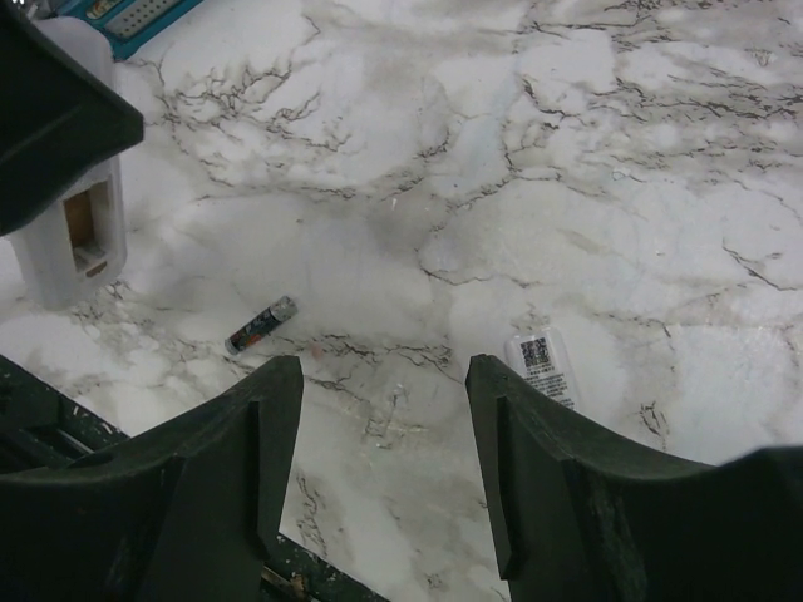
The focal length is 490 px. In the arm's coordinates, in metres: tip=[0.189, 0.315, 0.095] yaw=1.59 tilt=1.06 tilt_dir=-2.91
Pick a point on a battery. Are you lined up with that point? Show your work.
Battery: pixel (282, 310)
Spot straight below the gripper: (452, 370)
Error right in the picture ≈ -0.086 m
Error up in the picture ≈ 0.032 m
Picture right, in the arm's axes = (cos(yaw), sin(yaw)) = (cos(1.59), sin(1.59)) = (-0.019, 1.000)
Picture up, in the arm's axes = (-sin(yaw), cos(yaw)) = (-1.000, -0.019)
Move = error right × picture right + error up × picture up = -0.086 × (-0.019, 1.000) + 0.032 × (-1.000, -0.019) = (-0.030, -0.087) m
Goal = tip + move = (0.189, 0.315) + (-0.030, -0.087) = (0.159, 0.228) m
Length of the move = √((-0.030)² + (-0.087)²) = 0.092 m
Lined up (within 0.02 m)? 0.092 ≥ 0.02, so no
